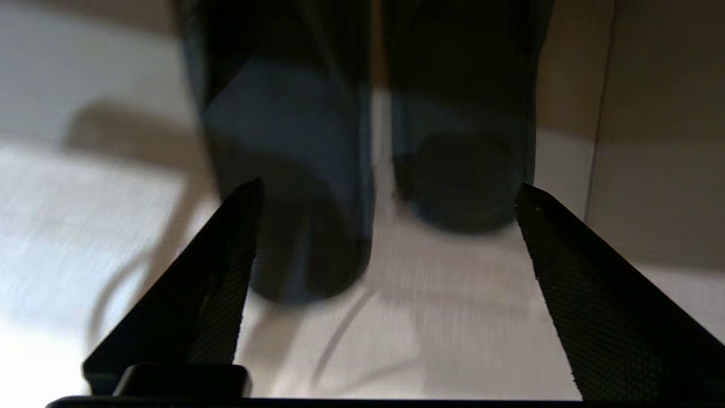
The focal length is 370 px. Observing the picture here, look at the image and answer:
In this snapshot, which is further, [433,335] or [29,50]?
[433,335]

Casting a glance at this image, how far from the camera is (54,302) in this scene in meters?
0.26

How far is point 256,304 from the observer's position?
0.28 metres

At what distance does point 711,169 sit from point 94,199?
0.37 metres

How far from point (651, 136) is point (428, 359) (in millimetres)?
214

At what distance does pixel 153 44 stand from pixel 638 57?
0.28 metres

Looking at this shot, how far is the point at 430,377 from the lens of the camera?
0.29 m

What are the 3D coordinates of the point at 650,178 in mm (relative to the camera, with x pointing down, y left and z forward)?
(-14, -157, 195)

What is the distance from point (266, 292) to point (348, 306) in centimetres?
6.3

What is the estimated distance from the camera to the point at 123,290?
10.32 inches

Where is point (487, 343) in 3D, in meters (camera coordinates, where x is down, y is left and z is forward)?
(0.115, -0.103, 0.297)

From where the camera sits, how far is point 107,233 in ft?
0.86

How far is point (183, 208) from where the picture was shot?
269mm

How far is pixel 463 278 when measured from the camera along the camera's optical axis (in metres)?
0.30

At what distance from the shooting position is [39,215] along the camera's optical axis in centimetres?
25.6

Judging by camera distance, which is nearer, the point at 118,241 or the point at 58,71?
the point at 58,71

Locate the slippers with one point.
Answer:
(295, 170)
